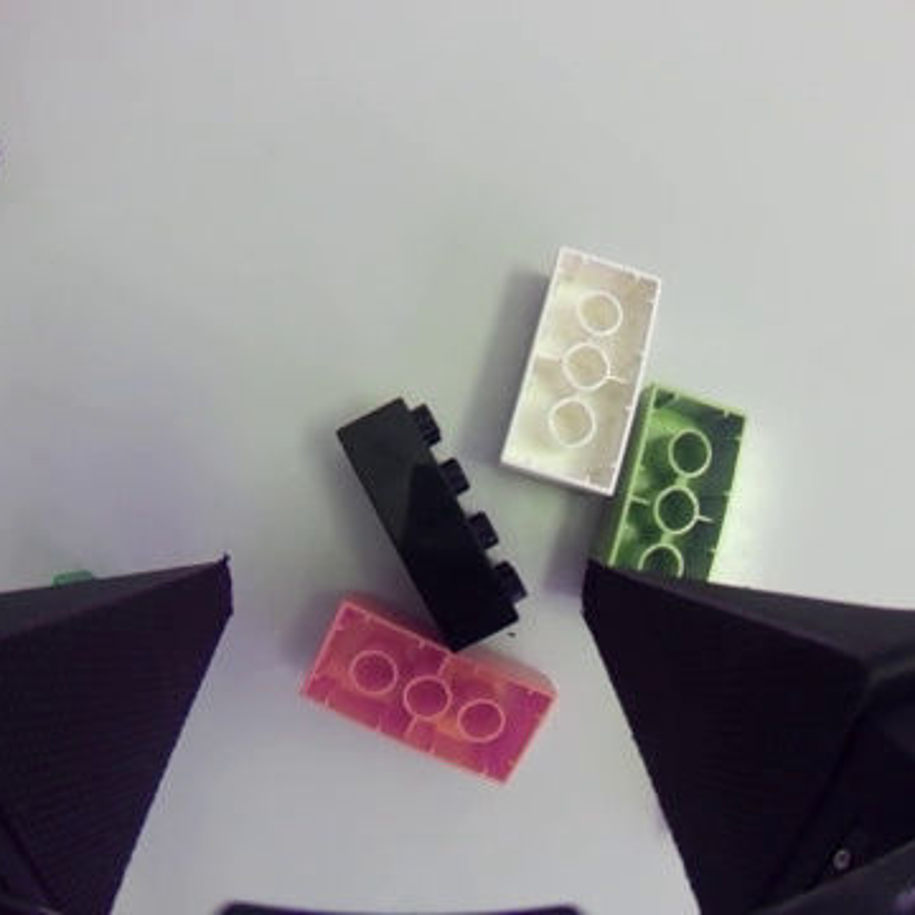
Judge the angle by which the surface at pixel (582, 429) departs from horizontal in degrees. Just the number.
5
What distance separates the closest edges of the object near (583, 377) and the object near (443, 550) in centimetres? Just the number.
1
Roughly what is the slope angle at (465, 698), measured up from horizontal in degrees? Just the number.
6
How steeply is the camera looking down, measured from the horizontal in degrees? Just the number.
86
